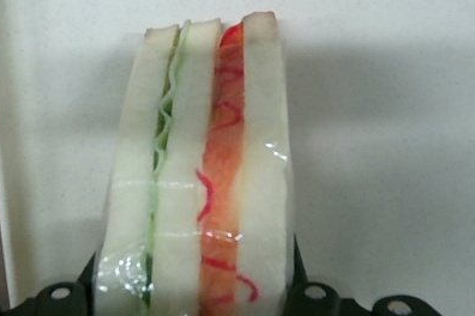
After a 40 millimetres push forward along its pointing axis, is the end effector still shy of the tray at pixel (427, 24)? Answer yes or no.

No

How big is the gap between the gripper tips and the sandwich at pixel (200, 205)? [mm] Digits only.

48

What left-right and up-down translation of the end effector aligns it with the tray at pixel (427, 24), leaving depth alone? [mm] Digits only. Use signs: + is right and down.

84, -79

